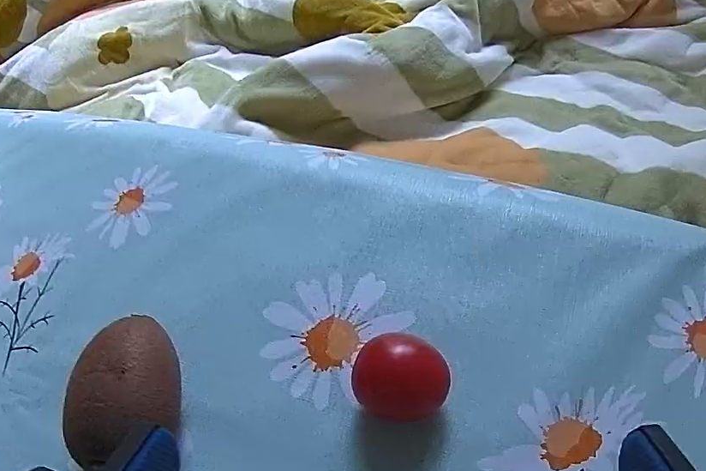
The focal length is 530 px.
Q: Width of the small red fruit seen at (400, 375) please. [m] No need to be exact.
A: 0.03 m
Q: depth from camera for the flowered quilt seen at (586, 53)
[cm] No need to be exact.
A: 59 cm
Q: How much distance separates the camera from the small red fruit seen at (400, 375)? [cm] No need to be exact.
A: 17 cm
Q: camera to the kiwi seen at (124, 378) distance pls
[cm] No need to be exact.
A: 17 cm
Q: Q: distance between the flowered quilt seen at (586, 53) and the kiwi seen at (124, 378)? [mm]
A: 631 mm
